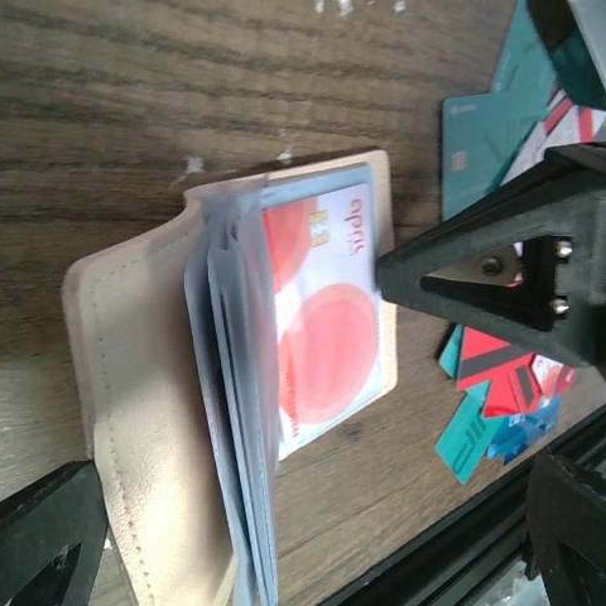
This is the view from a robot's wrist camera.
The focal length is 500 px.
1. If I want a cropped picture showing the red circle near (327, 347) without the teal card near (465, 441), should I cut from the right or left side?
Right.
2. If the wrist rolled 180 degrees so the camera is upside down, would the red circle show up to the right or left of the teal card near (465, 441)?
Right.
